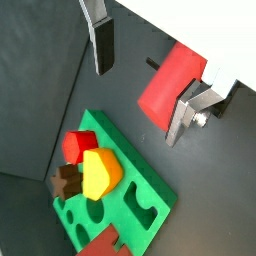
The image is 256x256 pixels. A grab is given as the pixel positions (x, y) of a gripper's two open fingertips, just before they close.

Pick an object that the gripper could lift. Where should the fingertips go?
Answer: [[105, 143], [106, 197]]

